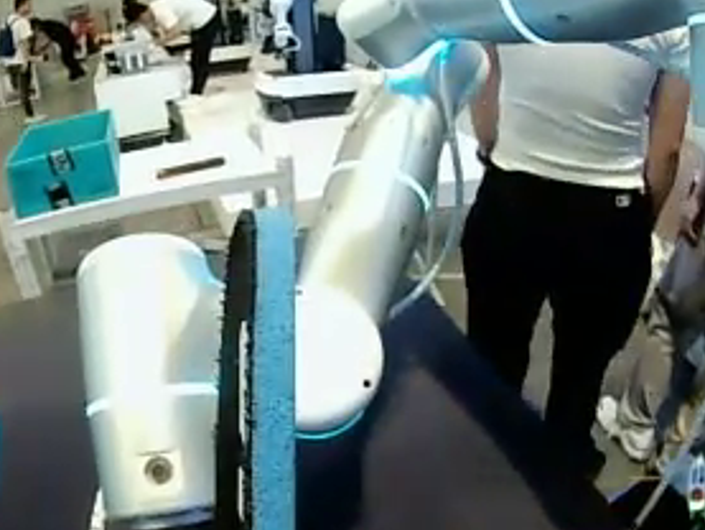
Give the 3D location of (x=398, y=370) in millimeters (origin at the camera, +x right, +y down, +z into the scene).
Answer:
(59, 131, 666)

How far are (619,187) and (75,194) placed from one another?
1231 millimetres

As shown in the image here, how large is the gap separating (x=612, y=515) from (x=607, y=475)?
1106 mm

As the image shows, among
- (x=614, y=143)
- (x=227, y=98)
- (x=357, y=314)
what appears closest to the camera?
(x=357, y=314)

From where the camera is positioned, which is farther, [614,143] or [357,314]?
[614,143]

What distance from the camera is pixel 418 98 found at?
1.722 ft

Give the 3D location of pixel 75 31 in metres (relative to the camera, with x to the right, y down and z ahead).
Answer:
(-3.434, -3.227, 5.931)

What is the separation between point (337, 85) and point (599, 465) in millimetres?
3242

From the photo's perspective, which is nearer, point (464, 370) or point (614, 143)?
point (464, 370)

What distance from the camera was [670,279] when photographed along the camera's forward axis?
1.293 metres

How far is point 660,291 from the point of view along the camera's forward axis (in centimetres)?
135.7

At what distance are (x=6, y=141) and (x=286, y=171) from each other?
471.2 cm

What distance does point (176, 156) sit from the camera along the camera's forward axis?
153.2 centimetres

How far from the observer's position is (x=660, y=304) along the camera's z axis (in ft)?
4.501

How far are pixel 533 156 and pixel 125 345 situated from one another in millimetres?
805

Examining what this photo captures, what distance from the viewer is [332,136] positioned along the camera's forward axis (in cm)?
354.7

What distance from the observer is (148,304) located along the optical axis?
0.324 meters

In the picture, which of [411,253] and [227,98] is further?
[227,98]

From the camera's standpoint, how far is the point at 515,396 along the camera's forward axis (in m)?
0.631

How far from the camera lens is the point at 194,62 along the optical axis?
415.4 cm

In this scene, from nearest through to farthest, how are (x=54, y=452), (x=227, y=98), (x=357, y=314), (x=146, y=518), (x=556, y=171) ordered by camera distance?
(x=146, y=518) → (x=357, y=314) → (x=54, y=452) → (x=556, y=171) → (x=227, y=98)

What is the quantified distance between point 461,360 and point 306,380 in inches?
15.47

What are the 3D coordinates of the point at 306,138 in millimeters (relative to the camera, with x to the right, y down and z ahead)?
(-286, -843, 3518)
